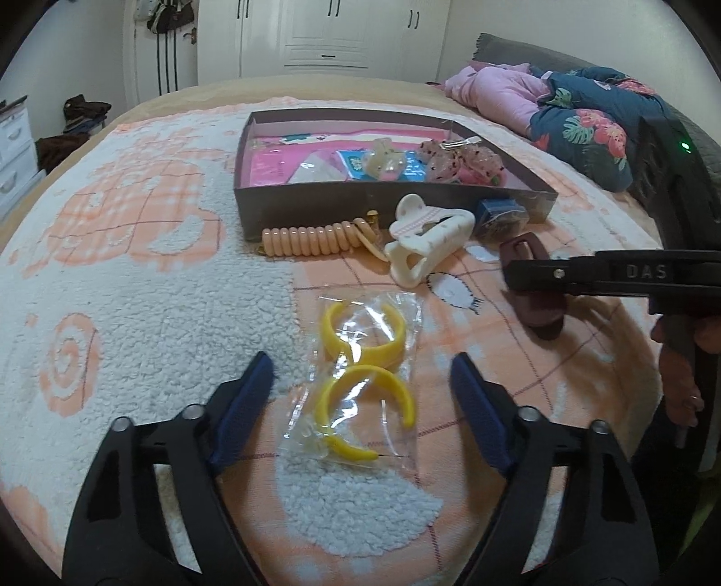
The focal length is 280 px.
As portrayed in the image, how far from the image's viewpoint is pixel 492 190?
0.194 m

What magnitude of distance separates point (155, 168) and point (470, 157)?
0.344m

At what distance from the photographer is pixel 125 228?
0.527 ft

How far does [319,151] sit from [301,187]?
158 mm

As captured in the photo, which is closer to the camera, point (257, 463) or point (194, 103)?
point (257, 463)

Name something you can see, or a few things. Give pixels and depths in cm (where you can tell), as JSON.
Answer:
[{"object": "peach spiral hair tie", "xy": [315, 237]}, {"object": "brown tray", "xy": [352, 203], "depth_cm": 17.0}]

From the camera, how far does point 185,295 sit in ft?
0.420

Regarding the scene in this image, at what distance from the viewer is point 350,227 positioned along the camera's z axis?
0.165 m

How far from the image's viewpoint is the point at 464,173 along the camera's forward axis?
237 mm

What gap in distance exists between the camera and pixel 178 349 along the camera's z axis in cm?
10.6

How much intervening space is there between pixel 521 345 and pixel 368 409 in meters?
0.090

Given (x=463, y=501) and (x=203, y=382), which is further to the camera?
(x=203, y=382)

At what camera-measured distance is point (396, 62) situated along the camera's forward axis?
81.76 inches

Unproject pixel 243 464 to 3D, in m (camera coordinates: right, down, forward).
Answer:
(-0.043, 0.065, 0.080)

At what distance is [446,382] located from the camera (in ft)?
0.376

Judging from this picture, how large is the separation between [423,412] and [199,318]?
0.112 metres

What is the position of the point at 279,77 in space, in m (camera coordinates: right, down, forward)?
(-0.413, -1.071, 1.077)

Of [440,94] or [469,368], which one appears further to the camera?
[440,94]
